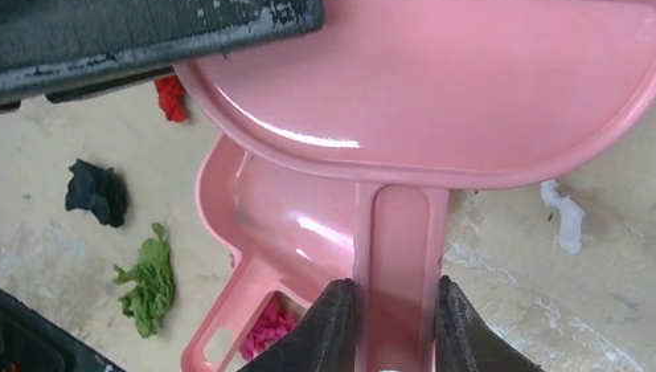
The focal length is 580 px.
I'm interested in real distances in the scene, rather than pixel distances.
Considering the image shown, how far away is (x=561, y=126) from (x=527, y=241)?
187 millimetres

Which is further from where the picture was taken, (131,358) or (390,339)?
(131,358)

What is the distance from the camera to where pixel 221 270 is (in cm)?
41.4

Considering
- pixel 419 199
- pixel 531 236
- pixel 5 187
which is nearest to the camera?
pixel 419 199

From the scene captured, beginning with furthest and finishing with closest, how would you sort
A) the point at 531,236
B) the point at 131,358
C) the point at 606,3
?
1. the point at 131,358
2. the point at 531,236
3. the point at 606,3

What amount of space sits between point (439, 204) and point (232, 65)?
57 mm

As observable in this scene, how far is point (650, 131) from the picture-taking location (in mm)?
264

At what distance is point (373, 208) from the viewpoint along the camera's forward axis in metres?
0.14

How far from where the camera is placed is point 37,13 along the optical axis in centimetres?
11.7

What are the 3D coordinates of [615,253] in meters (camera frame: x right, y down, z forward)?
(0.144, 0.033, 0.270)

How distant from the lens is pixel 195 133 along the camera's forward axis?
432mm

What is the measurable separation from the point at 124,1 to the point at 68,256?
17.34 inches

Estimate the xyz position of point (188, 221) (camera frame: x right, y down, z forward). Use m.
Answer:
(-0.100, 0.027, 0.433)

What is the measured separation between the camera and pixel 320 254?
14.50 inches

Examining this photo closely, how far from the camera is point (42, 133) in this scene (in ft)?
1.74

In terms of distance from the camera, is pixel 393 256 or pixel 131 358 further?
pixel 131 358

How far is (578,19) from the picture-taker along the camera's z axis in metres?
0.12

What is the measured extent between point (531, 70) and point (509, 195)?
0.19 meters

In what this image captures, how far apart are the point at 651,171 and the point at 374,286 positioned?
192 millimetres

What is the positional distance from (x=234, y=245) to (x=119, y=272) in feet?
0.44

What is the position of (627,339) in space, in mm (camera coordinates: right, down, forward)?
(149, 76, 265)

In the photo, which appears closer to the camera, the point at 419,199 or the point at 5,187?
the point at 419,199

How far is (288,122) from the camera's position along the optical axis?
0.14 meters
